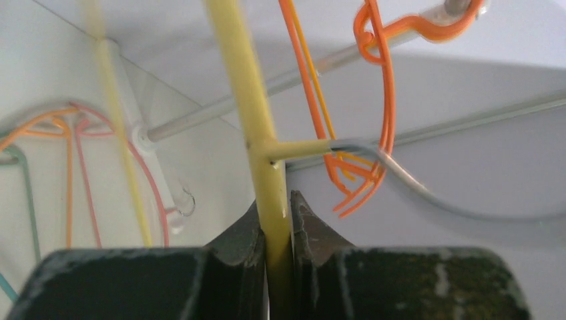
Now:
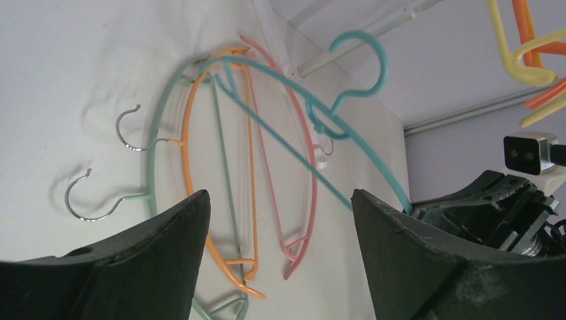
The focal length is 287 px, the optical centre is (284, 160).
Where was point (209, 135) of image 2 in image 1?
[14, 227]
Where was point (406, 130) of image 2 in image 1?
[288, 166]
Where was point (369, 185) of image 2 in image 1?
hidden
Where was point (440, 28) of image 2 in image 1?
[300, 90]
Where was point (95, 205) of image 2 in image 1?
out of view
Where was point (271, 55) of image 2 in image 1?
[120, 114]
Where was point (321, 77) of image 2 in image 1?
[187, 129]
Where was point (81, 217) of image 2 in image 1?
out of view
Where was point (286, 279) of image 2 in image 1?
out of view
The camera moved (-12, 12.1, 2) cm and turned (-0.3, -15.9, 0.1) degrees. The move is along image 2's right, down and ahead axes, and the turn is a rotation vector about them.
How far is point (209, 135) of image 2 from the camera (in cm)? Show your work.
In image 1: (14, 227)
Lens distortion: small
Corrected for the turn = (14, 227) rotated by (0.3, 15.9, -0.1) degrees = (136, 214)
Parallax in y = 214 − 135 = 79 px
Pixels from centre = 214 − 160 = 54 px
Depth = (focal length × move down − pixels from centre × move ahead) ÷ parallax = (287 × 12.1 − 54 × 2) ÷ 79 = (3472.7 − 108) ÷ 79 = 3364.7 ÷ 79 = 42.6 cm
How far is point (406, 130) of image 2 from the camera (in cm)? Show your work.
In image 1: (288, 166)
Lens distortion: small
Corrected for the turn = (288, 166) rotated by (0.3, 15.9, -0.1) degrees = (370, 165)
Parallax in x = 370 − 406 = -36 px
Pixels from centre = 370 − 284 = 86 px
Depth = (focal length × move right − pixels from centre × move ahead) ÷ parallax = (287 × (-12) − 86 × 2) ÷ (-36) = (-3444 − 172) ÷ (-36) = -3616 ÷ (-36) = 100.4 cm
